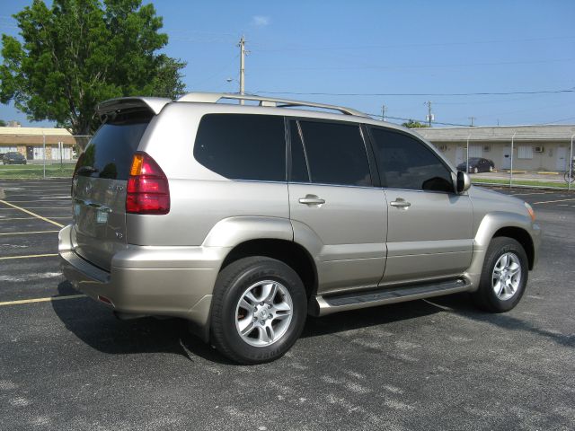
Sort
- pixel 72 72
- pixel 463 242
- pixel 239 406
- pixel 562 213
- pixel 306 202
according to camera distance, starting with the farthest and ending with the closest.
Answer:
pixel 72 72 → pixel 562 213 → pixel 463 242 → pixel 306 202 → pixel 239 406

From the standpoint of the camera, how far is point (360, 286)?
15.5 ft

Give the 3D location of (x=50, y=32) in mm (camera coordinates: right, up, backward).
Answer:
(-13164, 10166, -30969)

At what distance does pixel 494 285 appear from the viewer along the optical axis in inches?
223

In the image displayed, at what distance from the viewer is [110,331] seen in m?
4.88

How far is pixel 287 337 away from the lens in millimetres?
4277

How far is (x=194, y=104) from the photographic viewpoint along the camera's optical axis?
162 inches

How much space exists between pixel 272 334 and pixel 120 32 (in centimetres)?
3260

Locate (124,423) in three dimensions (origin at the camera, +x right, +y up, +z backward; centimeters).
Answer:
(-95, -121, -323)

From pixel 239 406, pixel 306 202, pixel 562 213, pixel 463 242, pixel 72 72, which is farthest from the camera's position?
pixel 72 72

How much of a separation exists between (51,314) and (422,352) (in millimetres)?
3471

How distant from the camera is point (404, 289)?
16.6 feet

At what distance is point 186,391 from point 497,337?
283 centimetres

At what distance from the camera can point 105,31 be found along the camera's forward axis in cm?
3142

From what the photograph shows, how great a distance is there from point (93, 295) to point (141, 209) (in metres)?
0.84

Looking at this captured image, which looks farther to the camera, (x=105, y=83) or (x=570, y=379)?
(x=105, y=83)

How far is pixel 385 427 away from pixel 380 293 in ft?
5.68

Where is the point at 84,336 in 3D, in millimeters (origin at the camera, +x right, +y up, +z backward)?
(-1731, -1028, -4738)

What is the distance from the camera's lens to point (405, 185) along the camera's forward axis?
506 centimetres

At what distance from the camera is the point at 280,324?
4.29m

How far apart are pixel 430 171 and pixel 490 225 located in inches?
33.7

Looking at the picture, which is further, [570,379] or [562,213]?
[562,213]
